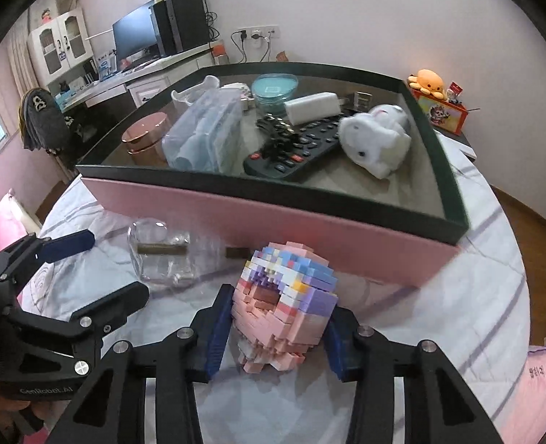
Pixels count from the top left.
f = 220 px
the surface at column 236, row 211 depth (from camera) - 11 cm
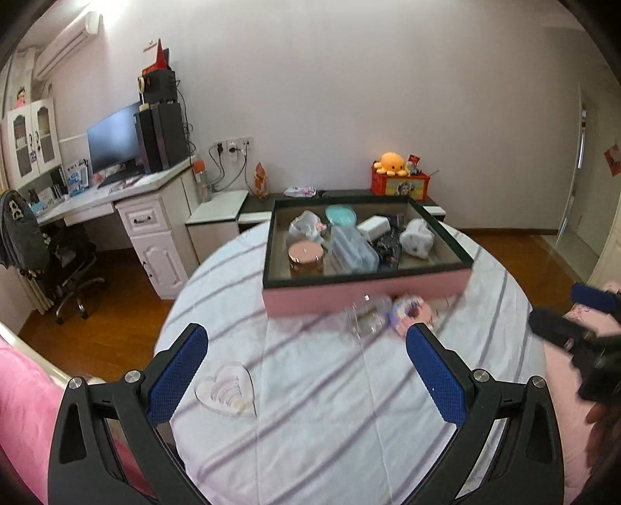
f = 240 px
the surface at column 212, row 63 depth (from camera) - 99 cm
